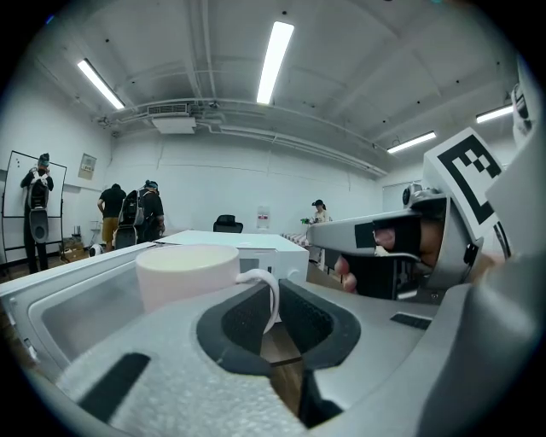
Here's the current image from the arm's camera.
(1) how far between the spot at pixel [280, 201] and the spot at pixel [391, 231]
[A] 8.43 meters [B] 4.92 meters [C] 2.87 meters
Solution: C
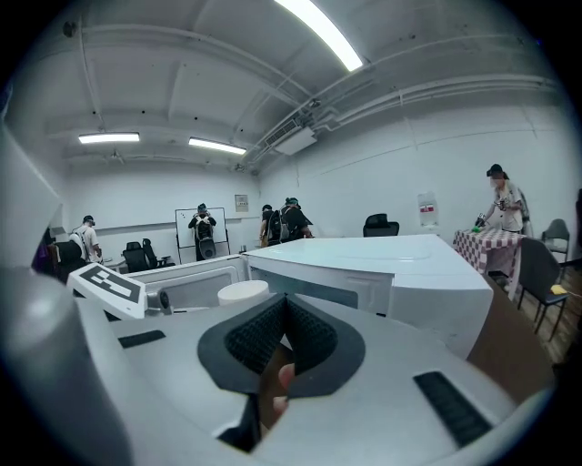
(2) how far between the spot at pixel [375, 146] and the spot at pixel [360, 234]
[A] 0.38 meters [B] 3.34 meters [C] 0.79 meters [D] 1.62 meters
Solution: D
